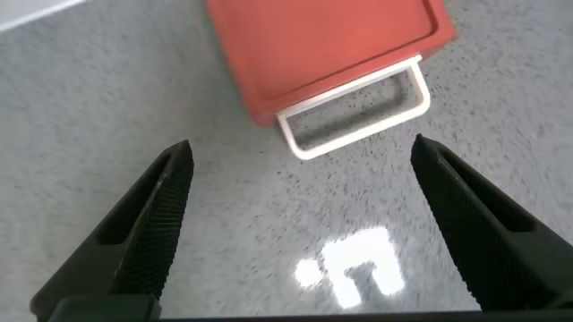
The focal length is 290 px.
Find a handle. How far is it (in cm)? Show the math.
Location: (408, 63)
Opposite edges: (286, 138), (424, 82)
Size in pixels = sqrt((424 - 286)**2 + (138 - 82)**2) = 149 px
Physical size ~ 14.6 cm
Depth = focal length * physical size / size in pixels = 290 * 14.6 / 149 = 28.4 cm
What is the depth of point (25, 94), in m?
0.340
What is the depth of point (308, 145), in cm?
32.9
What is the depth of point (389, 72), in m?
0.269
